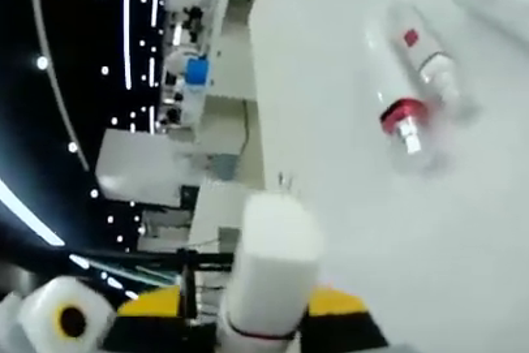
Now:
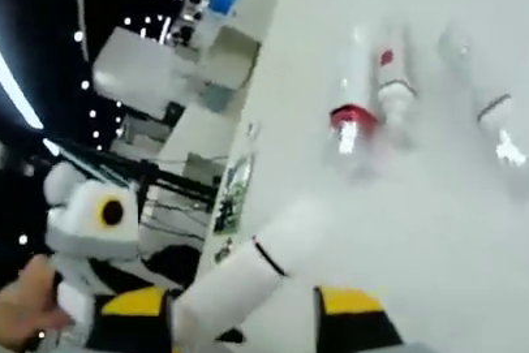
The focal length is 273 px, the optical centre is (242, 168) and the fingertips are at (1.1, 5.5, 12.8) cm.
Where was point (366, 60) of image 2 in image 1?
[391, 51]
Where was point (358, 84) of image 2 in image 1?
[396, 76]
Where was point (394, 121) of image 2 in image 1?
[451, 95]
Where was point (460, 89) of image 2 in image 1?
[493, 32]
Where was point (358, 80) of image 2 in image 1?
[394, 73]
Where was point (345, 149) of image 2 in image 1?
[414, 147]
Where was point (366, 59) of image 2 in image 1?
[390, 49]
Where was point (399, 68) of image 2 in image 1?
[428, 41]
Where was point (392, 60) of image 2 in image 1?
[418, 37]
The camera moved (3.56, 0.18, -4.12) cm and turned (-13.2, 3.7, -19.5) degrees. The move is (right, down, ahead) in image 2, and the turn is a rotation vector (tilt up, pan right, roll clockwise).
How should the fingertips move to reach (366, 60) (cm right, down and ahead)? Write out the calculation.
In image 1: (391, 51)
Lens distortion: too large to triangulate
Depth by eye ≈ 22.9 cm
Right of the camera ≈ 12.0 cm
Down from the camera ≈ -10.4 cm
From the fingertips = (right, down, depth) - fingertips = (12.0, -10.4, 22.9) - (1.1, 5.5, 12.8) = (10.9, -15.9, 10.1) cm
Between the fingers? no
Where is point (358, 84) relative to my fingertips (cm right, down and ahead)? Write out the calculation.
In image 1: (396, 76)
Lens distortion: too large to triangulate
Depth by eye ≈ 22.5 cm
Right of the camera ≈ 10.6 cm
Down from the camera ≈ -7.7 cm
From the fingertips = (right, down, depth) - fingertips = (10.6, -7.7, 22.5) - (1.1, 5.5, 12.8) = (9.5, -13.2, 9.7) cm
Between the fingers? no
